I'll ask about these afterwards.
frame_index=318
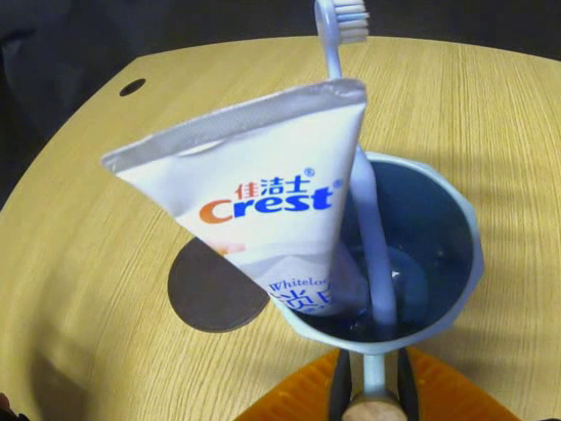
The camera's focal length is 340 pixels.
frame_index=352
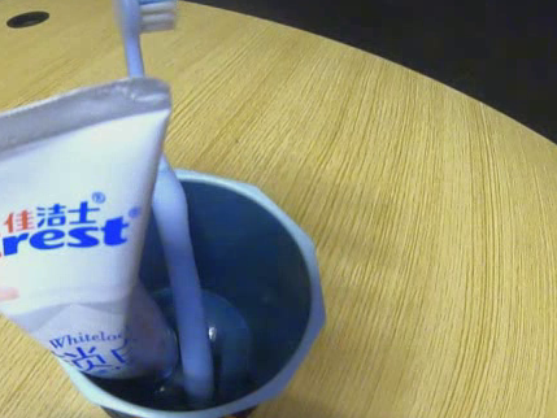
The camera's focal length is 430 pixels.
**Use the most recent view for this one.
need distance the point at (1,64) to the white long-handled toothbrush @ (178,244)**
Straight-line distance, the point at (1,64) to the white long-handled toothbrush @ (178,244): 0.397 m.

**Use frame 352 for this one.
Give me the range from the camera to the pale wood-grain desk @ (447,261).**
Along the camera's viewing axis, the pale wood-grain desk @ (447,261) is 0.285 m out.

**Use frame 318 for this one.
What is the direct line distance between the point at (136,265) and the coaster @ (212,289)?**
The actual distance between the point at (136,265) and the coaster @ (212,289) is close to 0.092 m.

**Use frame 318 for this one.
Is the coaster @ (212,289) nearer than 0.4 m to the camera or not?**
Yes.

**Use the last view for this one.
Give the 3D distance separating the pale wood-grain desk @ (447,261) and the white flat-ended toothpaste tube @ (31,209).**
The pale wood-grain desk @ (447,261) and the white flat-ended toothpaste tube @ (31,209) sit about 0.286 m from each other.

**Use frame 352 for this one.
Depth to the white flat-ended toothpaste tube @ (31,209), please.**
The distance from the camera to the white flat-ended toothpaste tube @ (31,209) is 0.050 m.

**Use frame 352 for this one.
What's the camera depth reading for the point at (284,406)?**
The point at (284,406) has a depth from the camera of 0.196 m.

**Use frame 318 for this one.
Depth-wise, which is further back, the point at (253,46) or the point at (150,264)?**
For the point at (253,46) versus the point at (150,264), the deeper object is the point at (253,46).

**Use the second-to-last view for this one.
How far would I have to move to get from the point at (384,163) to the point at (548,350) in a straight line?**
Straight-line distance, the point at (384,163) to the point at (548,350): 0.178 m.

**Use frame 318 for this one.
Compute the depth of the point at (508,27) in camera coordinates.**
The point at (508,27) has a depth from the camera of 0.285 m.

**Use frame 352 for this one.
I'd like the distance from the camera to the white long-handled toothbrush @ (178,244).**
The white long-handled toothbrush @ (178,244) has a depth from the camera of 0.131 m.

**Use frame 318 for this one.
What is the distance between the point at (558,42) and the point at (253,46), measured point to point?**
The segment joining the point at (558,42) and the point at (253,46) has a length of 0.458 m.

